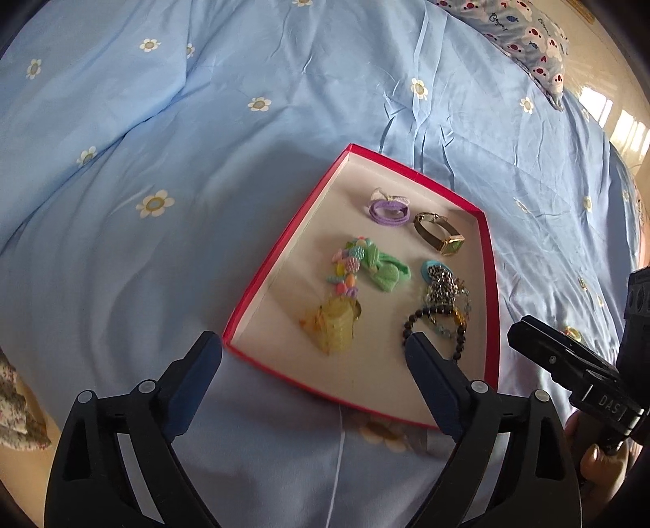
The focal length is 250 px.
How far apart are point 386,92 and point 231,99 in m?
0.319

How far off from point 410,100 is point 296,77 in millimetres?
236

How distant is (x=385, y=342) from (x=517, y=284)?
23.5 cm

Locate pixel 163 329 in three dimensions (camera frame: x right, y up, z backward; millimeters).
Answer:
(-112, -46, -160)

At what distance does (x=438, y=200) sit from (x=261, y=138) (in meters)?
0.278

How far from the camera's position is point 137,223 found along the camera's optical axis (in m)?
0.226

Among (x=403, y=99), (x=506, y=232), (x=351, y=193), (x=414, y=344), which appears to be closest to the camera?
(x=414, y=344)

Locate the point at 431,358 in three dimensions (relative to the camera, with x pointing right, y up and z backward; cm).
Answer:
(4.5, -3.5, -8.3)

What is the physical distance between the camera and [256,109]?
16.04 inches

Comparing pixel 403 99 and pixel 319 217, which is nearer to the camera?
pixel 319 217

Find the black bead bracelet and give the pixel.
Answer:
[437, 329]

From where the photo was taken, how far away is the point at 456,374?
73 millimetres

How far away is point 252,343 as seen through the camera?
0.527 feet

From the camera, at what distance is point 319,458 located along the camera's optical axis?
10.7 centimetres

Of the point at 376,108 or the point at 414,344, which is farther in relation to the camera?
the point at 376,108

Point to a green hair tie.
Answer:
[382, 272]

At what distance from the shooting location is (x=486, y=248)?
0.252m

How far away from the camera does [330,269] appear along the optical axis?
0.212 m

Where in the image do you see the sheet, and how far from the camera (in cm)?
(122, 252), 20.1 cm

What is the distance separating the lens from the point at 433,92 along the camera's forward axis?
0.382 m
